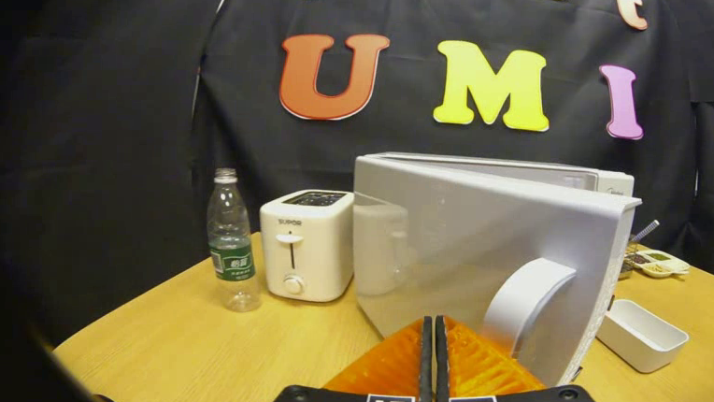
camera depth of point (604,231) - 8.8 cm.
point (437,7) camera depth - 69.1 cm.
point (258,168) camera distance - 77.2 cm.
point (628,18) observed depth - 53.5 cm.
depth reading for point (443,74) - 72.3 cm.
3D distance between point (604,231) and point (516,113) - 75.9 cm.
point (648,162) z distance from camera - 60.8 cm.
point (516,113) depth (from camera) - 70.4 cm.
